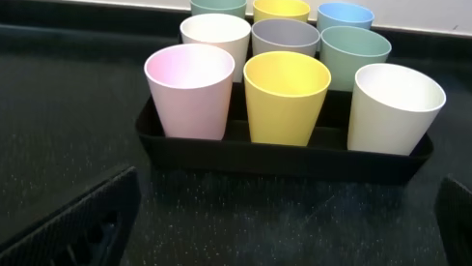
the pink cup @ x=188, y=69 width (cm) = 6
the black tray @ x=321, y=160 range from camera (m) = 0.26
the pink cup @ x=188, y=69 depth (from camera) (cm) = 30
